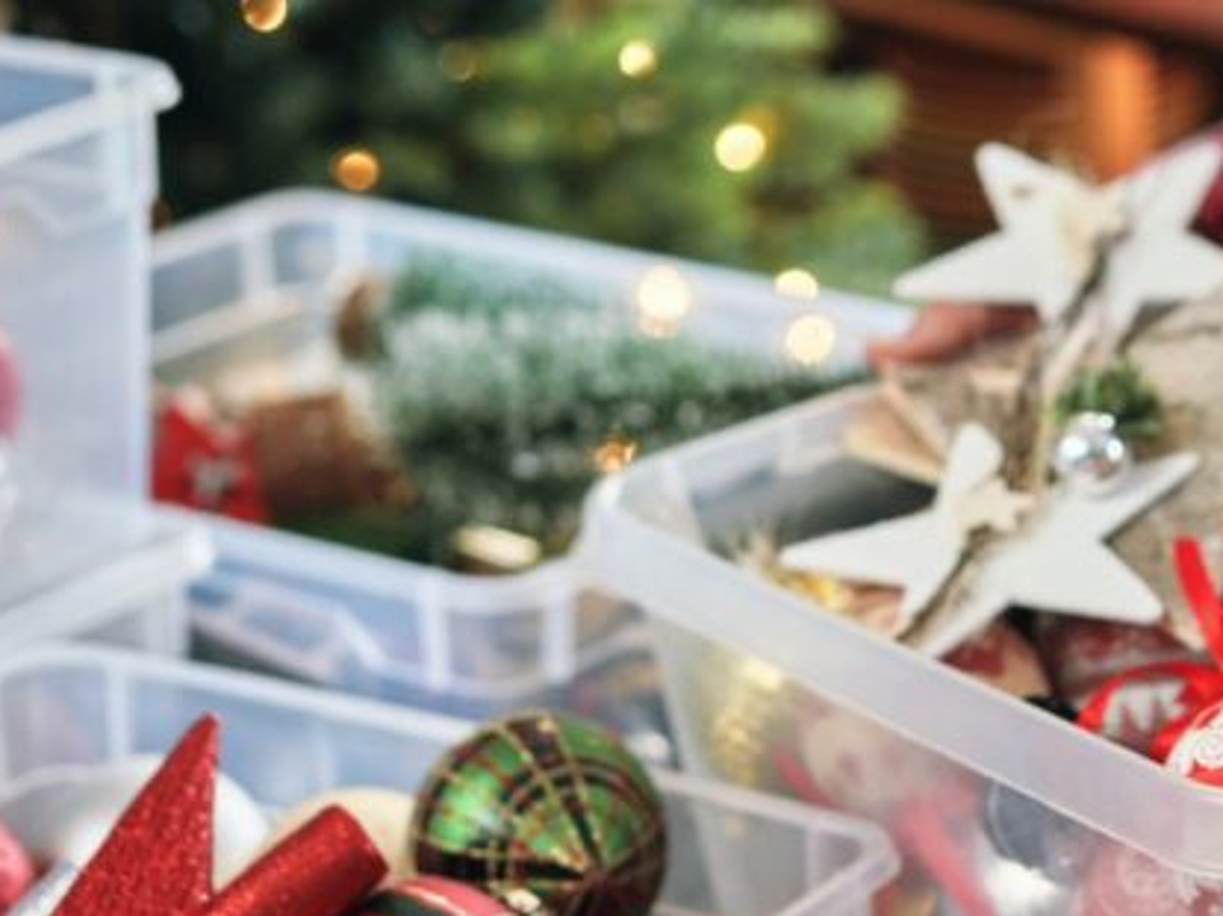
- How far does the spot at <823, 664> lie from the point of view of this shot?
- Its depth is about 1.31 m.
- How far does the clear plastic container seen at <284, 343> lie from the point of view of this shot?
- Its depth is about 1.93 m.
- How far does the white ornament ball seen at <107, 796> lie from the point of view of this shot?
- Its depth is about 1.40 m.
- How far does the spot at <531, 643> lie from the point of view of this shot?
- Its depth is about 1.60 m.
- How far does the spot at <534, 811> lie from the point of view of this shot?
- Its depth is about 1.29 m.
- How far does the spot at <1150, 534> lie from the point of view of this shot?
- Its depth is about 1.35 m.
